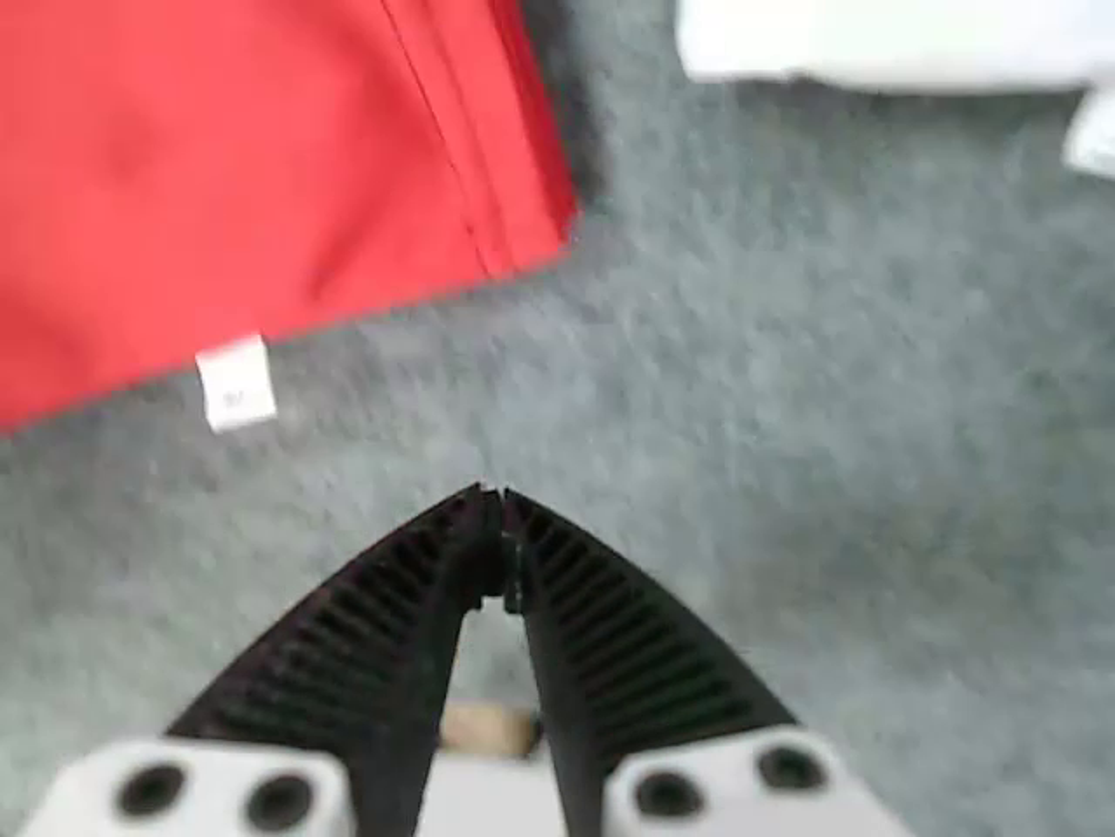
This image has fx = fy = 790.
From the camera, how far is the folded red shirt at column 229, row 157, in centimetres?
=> 16.8 centimetres.
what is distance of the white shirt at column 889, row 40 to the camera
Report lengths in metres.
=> 0.125 metres.
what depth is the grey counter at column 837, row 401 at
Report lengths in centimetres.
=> 18.3 centimetres.
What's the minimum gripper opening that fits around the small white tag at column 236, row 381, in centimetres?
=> 1.8 centimetres.
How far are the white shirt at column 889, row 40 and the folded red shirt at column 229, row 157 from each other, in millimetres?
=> 129 millimetres.
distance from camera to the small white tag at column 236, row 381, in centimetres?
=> 19.2 centimetres.
